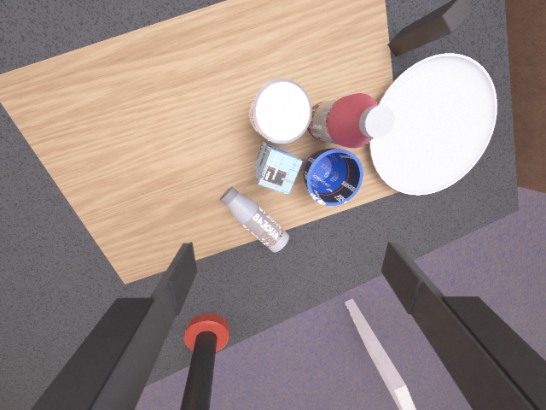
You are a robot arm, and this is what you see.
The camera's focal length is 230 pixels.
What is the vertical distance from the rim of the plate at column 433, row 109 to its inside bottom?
2 centimeters
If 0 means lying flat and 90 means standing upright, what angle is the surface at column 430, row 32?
90°
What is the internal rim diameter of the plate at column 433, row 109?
21 centimeters
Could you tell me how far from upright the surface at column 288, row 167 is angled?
90°
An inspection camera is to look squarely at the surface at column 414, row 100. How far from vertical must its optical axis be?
0°
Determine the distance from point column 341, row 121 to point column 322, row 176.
15 centimeters
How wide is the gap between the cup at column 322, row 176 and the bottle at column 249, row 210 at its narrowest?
8 centimeters
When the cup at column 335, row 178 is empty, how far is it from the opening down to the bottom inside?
8 centimeters
